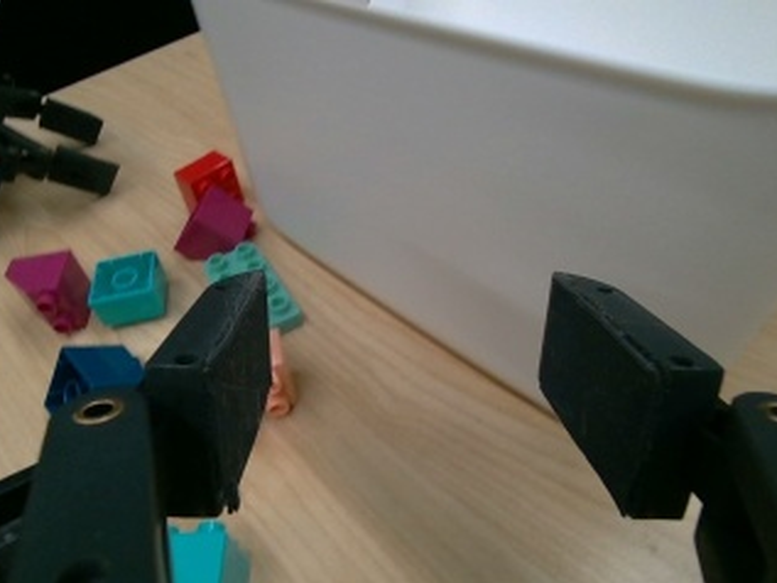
Relative to the photo, should the white bin at (631, 143) be pushed down or up so it arrives at the teal brick at (207, 557)? Format: JSON
Answer:
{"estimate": "down"}
Is the white bin at (631, 143) found to the left or right of the turquoise brick at (128, 287) in this wrist-cam image? Format: JSON
Answer:
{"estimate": "right"}
Seen from the wrist camera, is moving the teal brick at (207, 557) toward the white bin at (631, 143) a move to the right or to the left? Format: JSON
Answer:
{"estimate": "right"}
I'm curious, is the turquoise brick at (128, 287) narrower than 8 cm? Format: JSON
Answer:
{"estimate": true}
